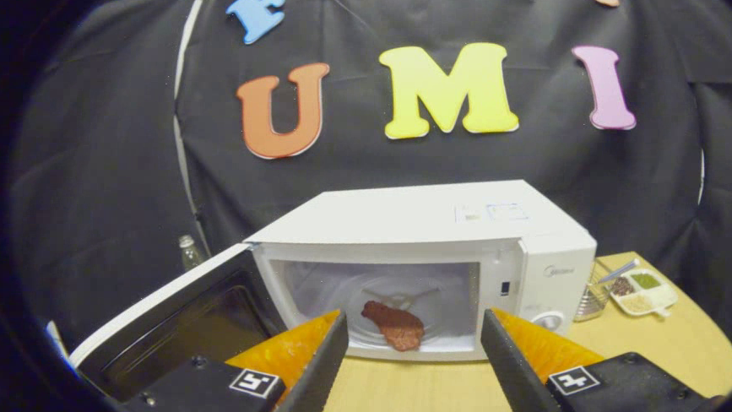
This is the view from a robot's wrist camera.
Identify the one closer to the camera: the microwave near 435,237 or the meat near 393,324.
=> The microwave
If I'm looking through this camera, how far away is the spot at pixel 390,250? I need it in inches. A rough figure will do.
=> Approx. 11 inches
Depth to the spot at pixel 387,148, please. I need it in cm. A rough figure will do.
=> Approx. 72 centimeters
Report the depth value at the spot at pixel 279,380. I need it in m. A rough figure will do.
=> Approx. 0.07 meters
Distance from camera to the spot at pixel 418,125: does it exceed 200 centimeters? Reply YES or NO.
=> NO
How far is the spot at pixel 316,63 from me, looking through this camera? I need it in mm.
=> Approx. 688 millimeters
